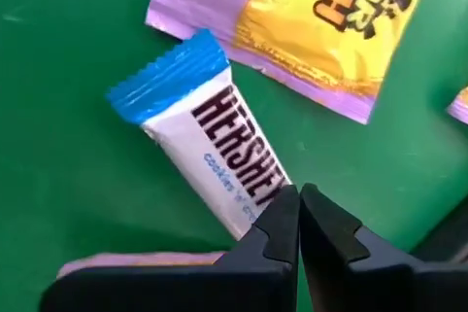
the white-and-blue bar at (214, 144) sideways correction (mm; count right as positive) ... -28
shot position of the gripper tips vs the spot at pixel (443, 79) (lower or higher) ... lower
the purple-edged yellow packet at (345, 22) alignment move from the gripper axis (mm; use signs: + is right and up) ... [12, 57]
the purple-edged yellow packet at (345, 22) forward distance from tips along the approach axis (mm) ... 8
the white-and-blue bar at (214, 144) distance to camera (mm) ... 94
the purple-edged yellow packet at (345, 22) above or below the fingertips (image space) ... above
